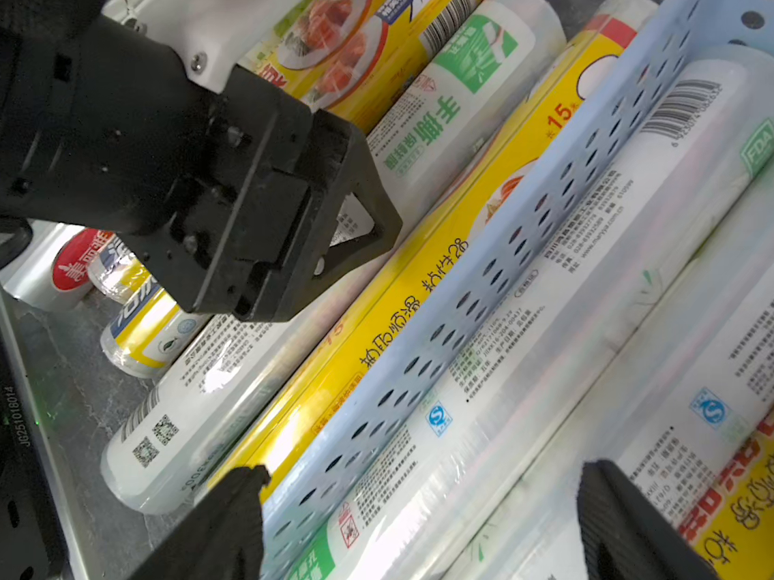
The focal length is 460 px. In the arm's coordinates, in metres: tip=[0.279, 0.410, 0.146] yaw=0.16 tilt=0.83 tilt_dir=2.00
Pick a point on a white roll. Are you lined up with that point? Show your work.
White roll: pixel (678, 399)
Where the gripper would land if lowered straight down: (481, 461)
Offset right in the image ≈ 0.070 m
Offset up in the image ≈ 0.020 m
Image right, in the arm's axes = (cos(yaw), sin(yaw)) = (cos(0.16), sin(0.16)) = (0.987, 0.159)
Image up, in the arm's axes = (-sin(yaw), cos(yaw)) = (-0.159, 0.987)
Move = offset right * image right + offset up * image up = 0.070 * (0.987, 0.159) + 0.020 * (-0.159, 0.987) = (0.066, 0.031) m
Goal = tip + move = (0.279, 0.410) + (0.066, 0.031) = (0.345, 0.441) m
Distance to move = sqrt(0.066^2 + 0.031^2) = 0.073 m
Lined up (within 0.02 m)? 0.073 >= 0.02, so no
